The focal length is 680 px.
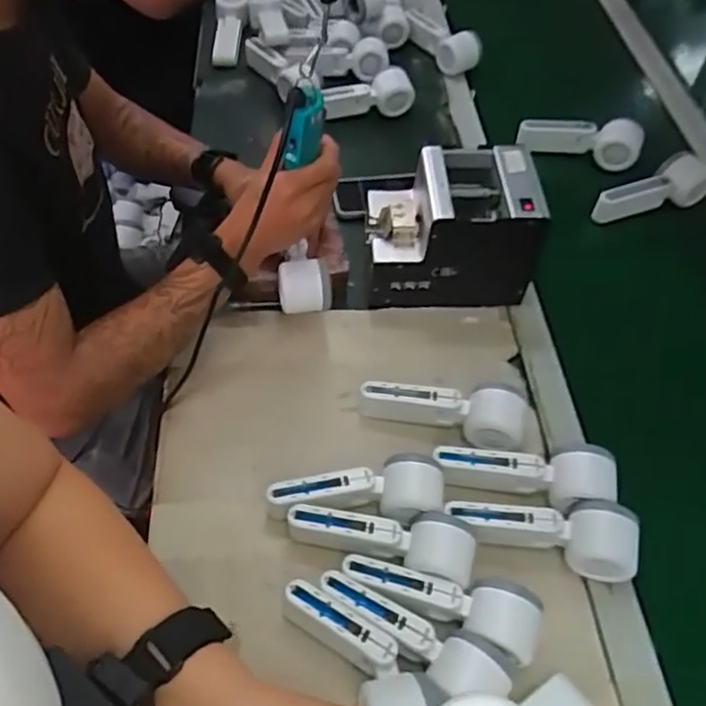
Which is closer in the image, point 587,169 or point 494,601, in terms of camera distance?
point 494,601

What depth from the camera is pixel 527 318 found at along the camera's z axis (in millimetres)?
825

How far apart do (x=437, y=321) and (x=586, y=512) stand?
27.6cm

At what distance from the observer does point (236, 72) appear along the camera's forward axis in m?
1.04

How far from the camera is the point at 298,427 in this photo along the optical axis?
0.72 m

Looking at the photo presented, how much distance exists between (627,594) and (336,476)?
0.926 feet

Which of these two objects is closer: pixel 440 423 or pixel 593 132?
pixel 440 423

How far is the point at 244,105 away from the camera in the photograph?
1.00 m

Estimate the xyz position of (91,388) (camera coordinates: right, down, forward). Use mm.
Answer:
(-250, 33, 620)

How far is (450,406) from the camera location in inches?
27.99

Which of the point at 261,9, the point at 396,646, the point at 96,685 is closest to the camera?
the point at 96,685

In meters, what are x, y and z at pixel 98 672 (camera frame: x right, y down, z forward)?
(-0.126, 0.156, 0.324)

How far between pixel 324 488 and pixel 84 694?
1.140 ft

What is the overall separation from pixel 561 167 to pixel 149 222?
782 mm

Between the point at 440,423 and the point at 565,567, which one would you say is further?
the point at 440,423

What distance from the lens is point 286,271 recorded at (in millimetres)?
745

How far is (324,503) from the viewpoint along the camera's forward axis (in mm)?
645

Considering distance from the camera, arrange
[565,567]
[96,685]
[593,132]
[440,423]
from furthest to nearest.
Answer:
[593,132] > [440,423] > [565,567] > [96,685]

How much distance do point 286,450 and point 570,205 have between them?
0.61 m

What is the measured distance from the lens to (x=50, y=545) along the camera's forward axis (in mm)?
353

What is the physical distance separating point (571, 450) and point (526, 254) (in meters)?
0.22

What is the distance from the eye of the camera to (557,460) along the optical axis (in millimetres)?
676

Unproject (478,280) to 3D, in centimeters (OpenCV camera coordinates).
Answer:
(13.6, -8.2, 78.4)
